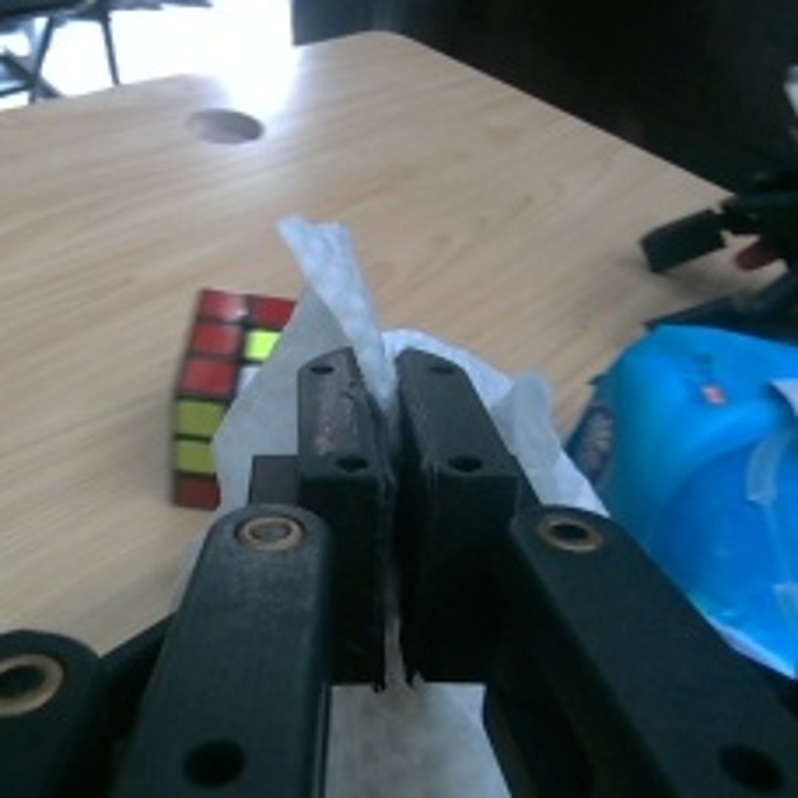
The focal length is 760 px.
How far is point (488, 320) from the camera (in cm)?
37.7
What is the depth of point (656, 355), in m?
0.27
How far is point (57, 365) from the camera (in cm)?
31.6
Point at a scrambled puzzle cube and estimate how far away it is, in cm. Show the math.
Location: (239, 323)
Edge pixels: (171, 497), (249, 294)
Size in the image = √((249 − 171)² + (497 − 294)²) = 217 px
Real size ≈ 7.6 cm
Distance from the camera = focal length × real size ÷ size in the image = 760 × 7.6 ÷ 217 = 26.6 cm
